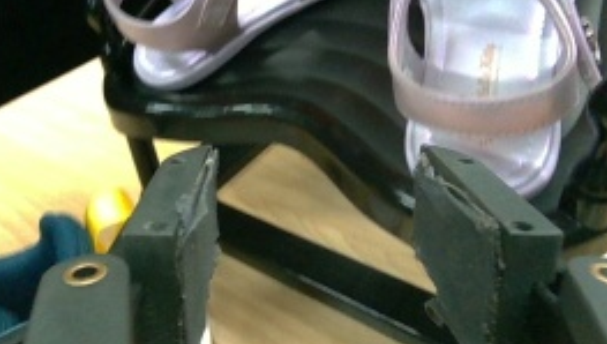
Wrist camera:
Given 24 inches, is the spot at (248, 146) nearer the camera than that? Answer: Yes.
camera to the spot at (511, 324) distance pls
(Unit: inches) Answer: 3.1 inches.
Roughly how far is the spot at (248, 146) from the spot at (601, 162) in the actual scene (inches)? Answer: 10.5 inches.
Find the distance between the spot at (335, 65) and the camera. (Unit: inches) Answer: 9.7 inches.
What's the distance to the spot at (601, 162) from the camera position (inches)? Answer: 6.2 inches.
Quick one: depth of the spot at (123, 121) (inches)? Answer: 10.6 inches.
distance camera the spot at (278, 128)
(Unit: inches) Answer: 9.2 inches.
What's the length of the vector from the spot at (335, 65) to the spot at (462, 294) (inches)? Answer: 6.9 inches.
